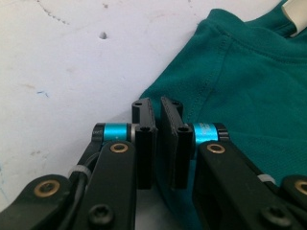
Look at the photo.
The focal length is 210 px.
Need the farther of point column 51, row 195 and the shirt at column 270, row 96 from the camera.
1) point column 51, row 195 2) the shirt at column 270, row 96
2

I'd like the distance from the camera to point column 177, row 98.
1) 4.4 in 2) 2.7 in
1

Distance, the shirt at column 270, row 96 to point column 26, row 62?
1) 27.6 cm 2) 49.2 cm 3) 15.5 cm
3

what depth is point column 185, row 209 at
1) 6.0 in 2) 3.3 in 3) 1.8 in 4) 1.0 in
2

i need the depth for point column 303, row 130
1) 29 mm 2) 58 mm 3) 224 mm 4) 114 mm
4

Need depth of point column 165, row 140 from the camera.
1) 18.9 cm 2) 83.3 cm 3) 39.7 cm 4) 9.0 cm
4

